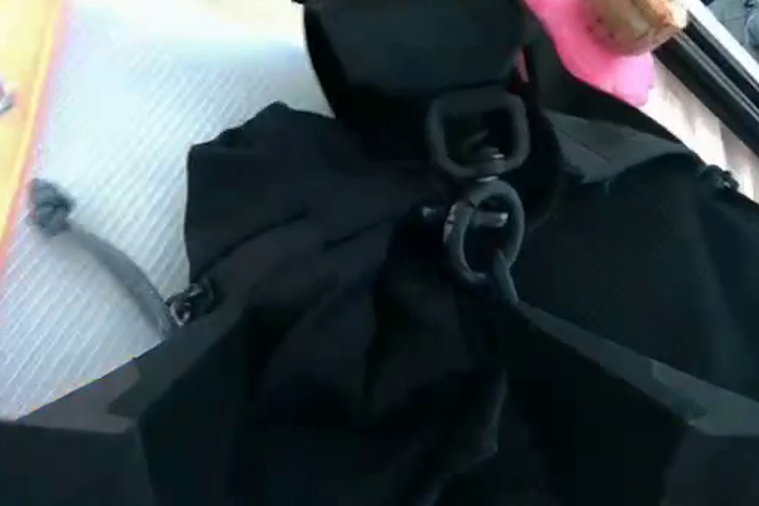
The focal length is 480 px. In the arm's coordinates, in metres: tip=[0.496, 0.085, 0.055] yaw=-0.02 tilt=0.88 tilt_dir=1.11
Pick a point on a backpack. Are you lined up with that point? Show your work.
Backpack: pixel (354, 316)
Where the gripper would land if it went straight down: (375, 328)
Gap right in the picture ≈ -0.005 m
Gap up in the picture ≈ 0.003 m
Picture right, in the arm's axes = (cos(yaw), sin(yaw)) = (cos(-0.02), sin(-0.02)) = (1.000, -0.020)
Picture up, in the arm's axes = (-sin(yaw), cos(yaw)) = (0.020, 1.000)
Move = gap right * picture right + gap up * picture up = -0.005 * (1.000, -0.020) + 0.003 * (0.020, 1.000) = (-0.005, 0.003) m
Goal = tip + move = (0.496, 0.085) + (-0.005, 0.003) = (0.491, 0.088) m
Distance to move = sqrt((-0.005)^2 + 0.003^2) = 0.006 m
Lined up (within 0.02 m)? 0.006 < 0.02, so yes
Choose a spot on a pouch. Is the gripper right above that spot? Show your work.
Pouch: pixel (12, 138)
Where the gripper would land if it went straight down: (375, 328)
Gap right in the picture ≈ -0.090 m
Gap up in the picture ≈ 0.059 m
Picture right, in the arm's axes = (cos(yaw), sin(yaw)) = (cos(-0.02), sin(-0.02)) = (1.000, -0.020)
Picture up, in the arm's axes = (-sin(yaw), cos(yaw)) = (0.020, 1.000)
Move = gap right * picture right + gap up * picture up = -0.090 * (1.000, -0.020) + 0.059 * (0.020, 1.000) = (-0.089, 0.061) m
Goal = tip + move = (0.496, 0.085) + (-0.089, 0.061) = (0.407, 0.146) m
Distance to move = sqrt((-0.089)^2 + 0.061^2) = 0.108 m
Lined up (within 0.02 m)? 0.108 >= 0.02, so no
